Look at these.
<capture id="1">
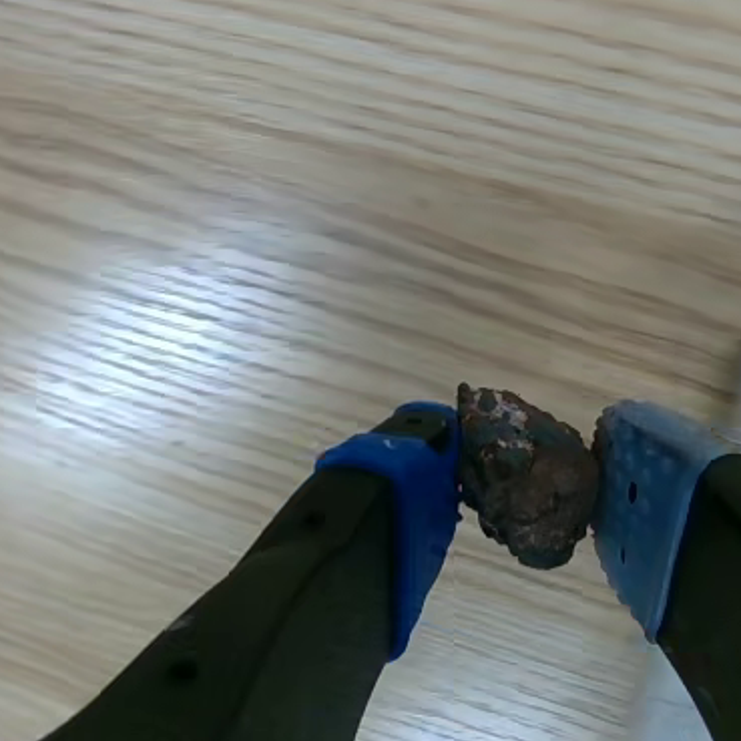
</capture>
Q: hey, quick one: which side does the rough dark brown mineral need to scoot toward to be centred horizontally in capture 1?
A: left
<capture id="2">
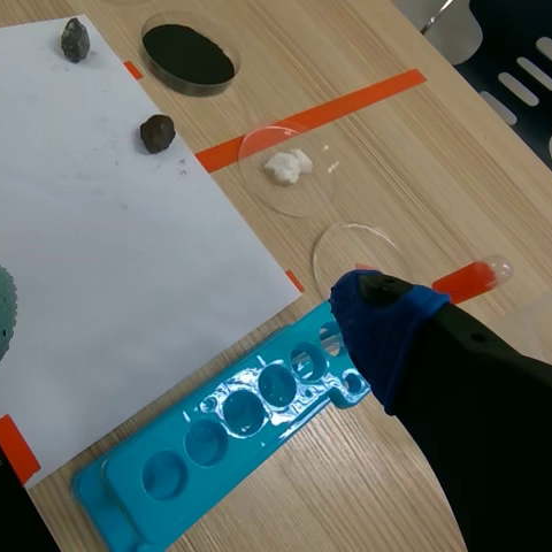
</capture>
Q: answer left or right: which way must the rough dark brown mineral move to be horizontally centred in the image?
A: right
